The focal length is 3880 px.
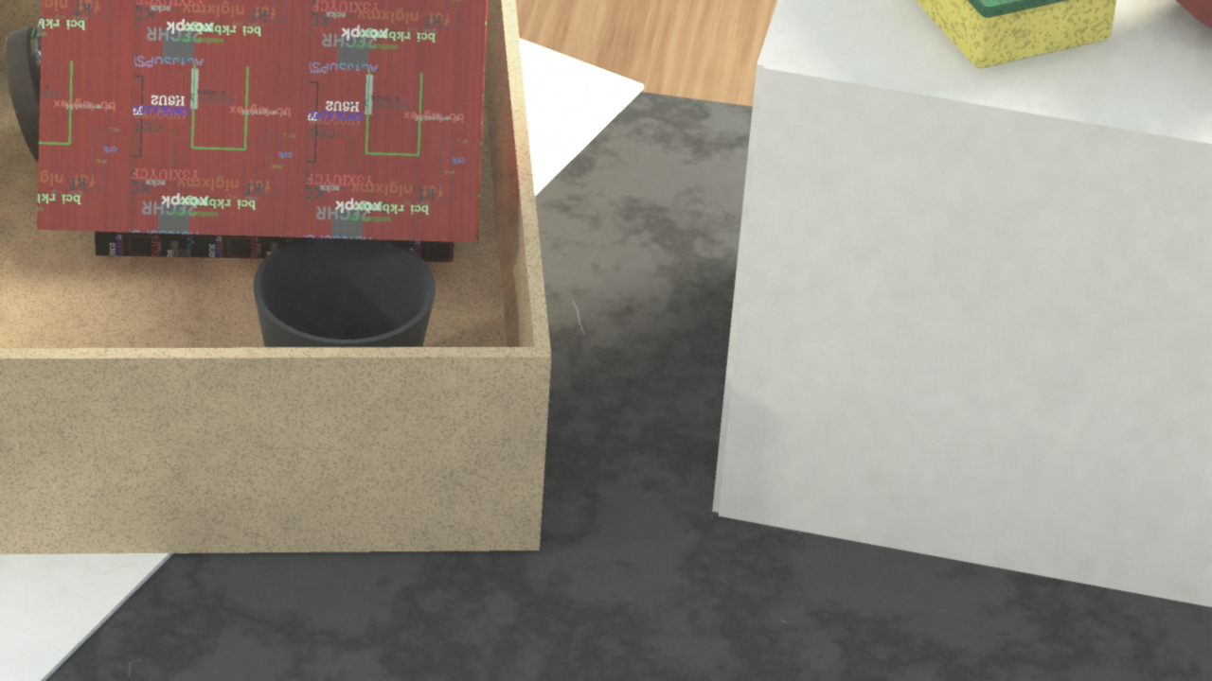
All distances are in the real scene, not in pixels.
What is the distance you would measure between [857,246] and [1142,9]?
6.70 inches

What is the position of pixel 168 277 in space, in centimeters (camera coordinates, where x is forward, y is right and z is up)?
(199.9, -22.6, 3.2)

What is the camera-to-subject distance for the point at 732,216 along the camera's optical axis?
2077 millimetres

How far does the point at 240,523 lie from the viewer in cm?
183.2

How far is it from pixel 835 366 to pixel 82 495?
35.8 cm

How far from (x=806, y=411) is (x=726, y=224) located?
0.26m

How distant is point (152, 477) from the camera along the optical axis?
1810 mm

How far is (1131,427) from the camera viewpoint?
1800mm

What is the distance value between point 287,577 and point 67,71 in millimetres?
262

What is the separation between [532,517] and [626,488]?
0.07 meters

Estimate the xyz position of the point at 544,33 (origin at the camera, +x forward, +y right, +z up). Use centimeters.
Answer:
(331.8, -5.2, 26.3)

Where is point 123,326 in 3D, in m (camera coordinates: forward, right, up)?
(1.966, -0.245, 0.007)

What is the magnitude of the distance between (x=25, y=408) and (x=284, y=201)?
0.555 feet

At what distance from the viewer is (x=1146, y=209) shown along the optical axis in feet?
5.66

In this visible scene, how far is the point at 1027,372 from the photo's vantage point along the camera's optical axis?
1.79m

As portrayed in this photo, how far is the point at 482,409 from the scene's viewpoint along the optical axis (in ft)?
5.90

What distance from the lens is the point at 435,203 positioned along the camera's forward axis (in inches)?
73.51

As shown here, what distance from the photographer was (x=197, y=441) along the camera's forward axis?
179.8cm
